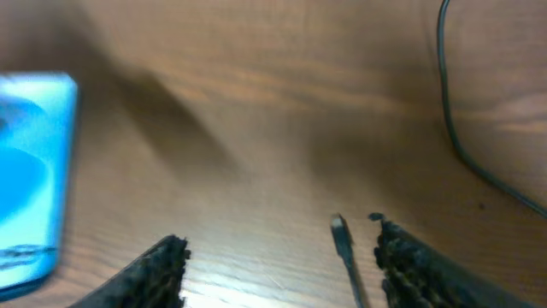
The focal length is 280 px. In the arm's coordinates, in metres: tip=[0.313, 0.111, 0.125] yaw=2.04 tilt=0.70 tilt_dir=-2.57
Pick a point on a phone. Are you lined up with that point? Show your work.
Phone: pixel (38, 95)
Where the gripper would land if it went straight down: (284, 239)
Gap right in the image ≈ -0.250 m
Gap up in the image ≈ 0.137 m
Image right, in the arm's axes = (cos(yaw), sin(yaw)) = (cos(2.04), sin(2.04)) = (-0.452, 0.892)
Image up, in the arm's axes = (-sin(yaw), cos(yaw)) = (-0.892, -0.452)
Move = gap right * image right + gap up * image up = -0.250 * (-0.452, 0.892) + 0.137 * (-0.892, -0.452) = (-0.009, -0.285) m
New position = tip + move = (0.313, 0.111) + (-0.009, -0.285) = (0.304, -0.174) m
Distance to move = sqrt((-0.009)^2 + (-0.285)^2) = 0.285 m
Lined up (within 0.02 m)? 0.285 >= 0.02, so no
